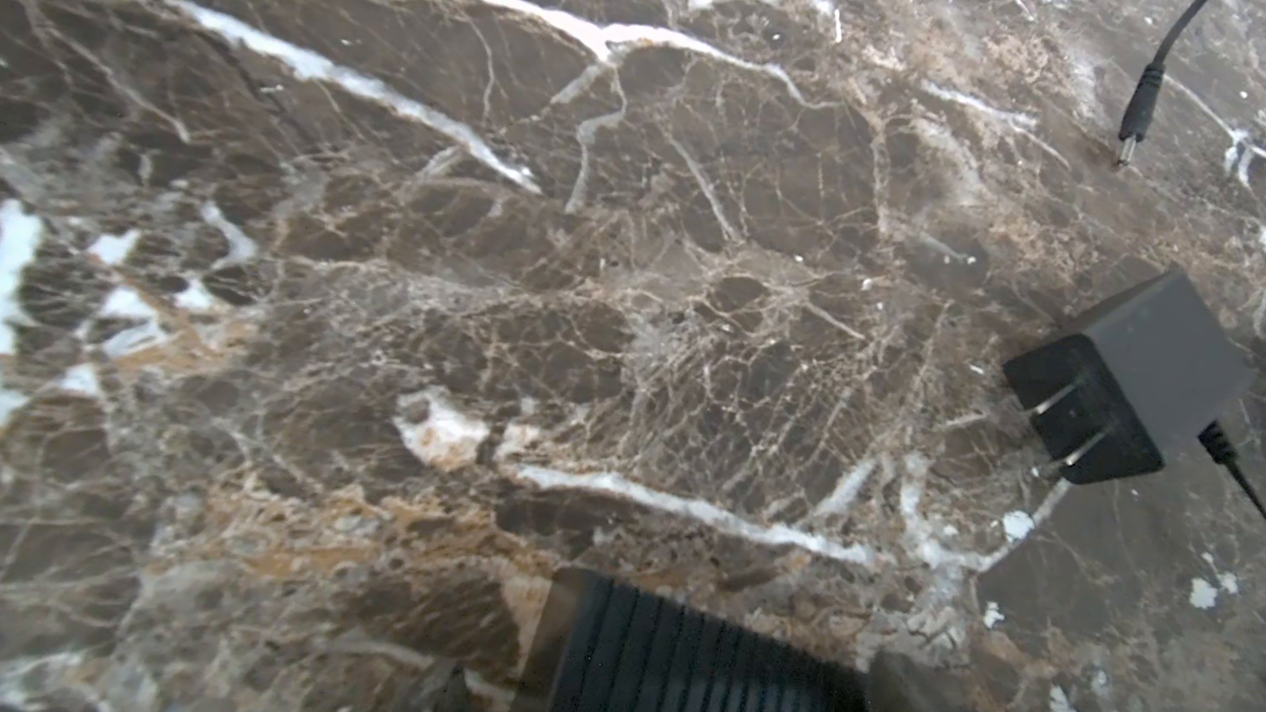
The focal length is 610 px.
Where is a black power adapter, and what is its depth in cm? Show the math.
Location: (1128, 381)
Opposite edges: (1042, 440), (1222, 329)
Size in the image = √((1222 − 1042)² + (440 − 329)²) = 211 px
Physical size ≈ 5.4 cm
Distance = focal length × physical size / size in the image = 610 × 5.4 / 211 = 15.6 cm
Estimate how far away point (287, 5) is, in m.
0.132
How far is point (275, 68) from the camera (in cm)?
12.7
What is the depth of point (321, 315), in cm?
11.5
